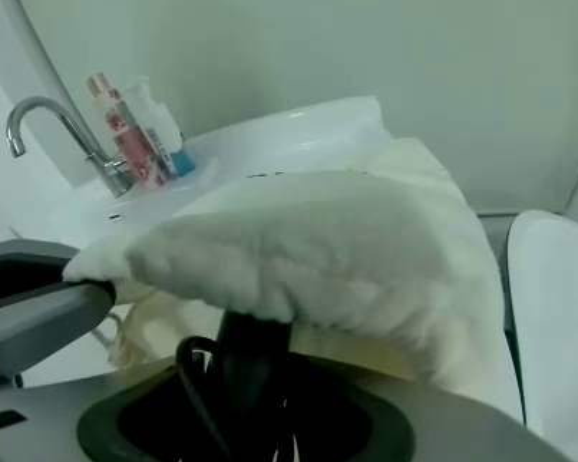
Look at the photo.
Tell me whether the spot at (x=178, y=56) is closer to the camera than the spot at (x=167, y=131).
=> nope
Range to the spot at (x=227, y=96)?
=> 44.4 cm
Between the spot at (x=218, y=149) and the spot at (x=172, y=148), which is nearer the lens?
=> the spot at (x=172, y=148)
How far is the spot at (x=172, y=207) from where the picture was taken?
=> 34.8 cm
Is the spot at (x=79, y=237) less than 27 cm out from the lens?
=> nope
In three-dimensional space, how far apart are the spot at (x=178, y=56) and the spot at (x=172, y=207)?
=> 35.3 cm
